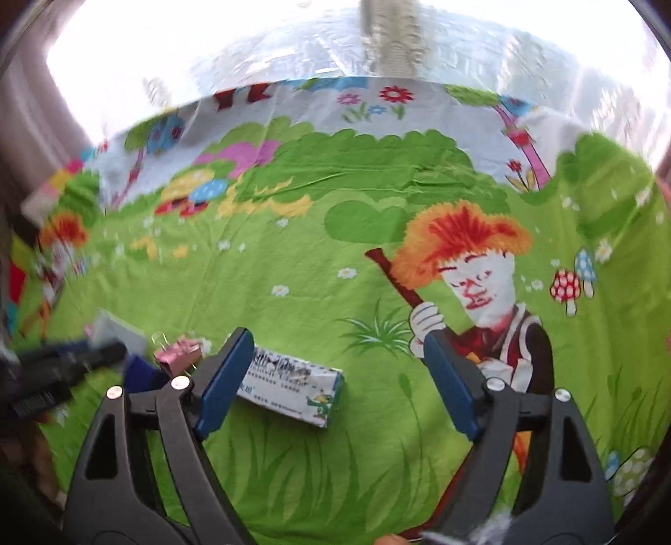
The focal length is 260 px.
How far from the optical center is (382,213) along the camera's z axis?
8.43 inches

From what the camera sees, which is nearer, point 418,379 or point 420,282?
point 418,379

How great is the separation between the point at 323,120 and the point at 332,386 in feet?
0.956

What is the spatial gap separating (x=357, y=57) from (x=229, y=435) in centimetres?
49.1

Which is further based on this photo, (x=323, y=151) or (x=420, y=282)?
(x=323, y=151)

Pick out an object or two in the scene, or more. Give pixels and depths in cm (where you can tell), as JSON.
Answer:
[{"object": "printed box", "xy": [294, 388], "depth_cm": 12.3}, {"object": "white block", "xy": [118, 336]}, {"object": "pink clip", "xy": [178, 354], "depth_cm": 13.8}]

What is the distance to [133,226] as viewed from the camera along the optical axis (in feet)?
0.855

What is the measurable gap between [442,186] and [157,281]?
28.6 cm

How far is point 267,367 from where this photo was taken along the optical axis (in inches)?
5.10

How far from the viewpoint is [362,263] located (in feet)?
0.620

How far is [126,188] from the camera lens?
1.059 ft

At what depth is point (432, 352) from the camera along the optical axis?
0.332 ft

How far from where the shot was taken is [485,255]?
0.180 metres

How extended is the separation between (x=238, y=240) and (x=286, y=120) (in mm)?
185

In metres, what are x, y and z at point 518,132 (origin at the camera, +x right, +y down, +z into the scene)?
(0.222, -0.159, 0.233)

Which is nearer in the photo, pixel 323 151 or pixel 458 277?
pixel 458 277

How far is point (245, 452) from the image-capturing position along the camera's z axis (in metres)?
0.121

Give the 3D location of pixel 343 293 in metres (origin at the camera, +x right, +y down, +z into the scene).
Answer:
(0.003, 0.023, 0.178)
